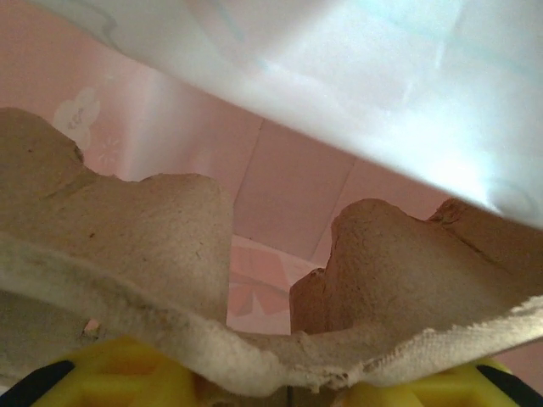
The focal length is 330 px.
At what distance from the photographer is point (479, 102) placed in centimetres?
5.5

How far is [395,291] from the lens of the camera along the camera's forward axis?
0.065 metres

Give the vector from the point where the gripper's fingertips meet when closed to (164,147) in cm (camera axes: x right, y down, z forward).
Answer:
(-7.3, -7.5, 13.8)

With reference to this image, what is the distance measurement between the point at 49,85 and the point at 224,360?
222 mm

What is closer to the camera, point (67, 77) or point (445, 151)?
point (445, 151)

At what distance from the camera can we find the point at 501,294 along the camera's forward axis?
0.202 feet

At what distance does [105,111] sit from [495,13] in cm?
21.9

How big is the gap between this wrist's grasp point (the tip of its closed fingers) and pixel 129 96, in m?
0.184

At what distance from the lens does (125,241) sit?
62 mm

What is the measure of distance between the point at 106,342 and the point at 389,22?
8.2 cm

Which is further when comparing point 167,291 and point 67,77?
point 67,77

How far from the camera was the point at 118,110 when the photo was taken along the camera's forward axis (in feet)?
0.711

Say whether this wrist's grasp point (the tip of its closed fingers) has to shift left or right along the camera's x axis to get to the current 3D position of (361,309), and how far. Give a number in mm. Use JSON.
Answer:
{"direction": "right", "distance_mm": 18}

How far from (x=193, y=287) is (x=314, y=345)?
2.5 cm

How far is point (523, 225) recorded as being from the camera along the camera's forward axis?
2.68 inches

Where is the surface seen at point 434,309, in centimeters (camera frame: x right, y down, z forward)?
(3.0, 1.9, 6.0)

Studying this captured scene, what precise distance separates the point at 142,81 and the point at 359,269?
0.194m

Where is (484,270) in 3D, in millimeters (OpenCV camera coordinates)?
(44, 13, 67)

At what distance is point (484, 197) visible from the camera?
6.7 centimetres

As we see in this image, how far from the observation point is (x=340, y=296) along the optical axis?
7.6 cm

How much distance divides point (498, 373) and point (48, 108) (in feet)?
0.815

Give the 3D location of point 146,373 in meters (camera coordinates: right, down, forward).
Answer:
(-0.025, 0.035, 0.069)

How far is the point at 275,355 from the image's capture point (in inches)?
2.38

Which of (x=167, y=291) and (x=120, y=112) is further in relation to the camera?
(x=120, y=112)

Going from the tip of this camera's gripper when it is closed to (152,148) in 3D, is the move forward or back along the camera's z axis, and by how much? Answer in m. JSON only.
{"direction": "forward", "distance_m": 0.138}
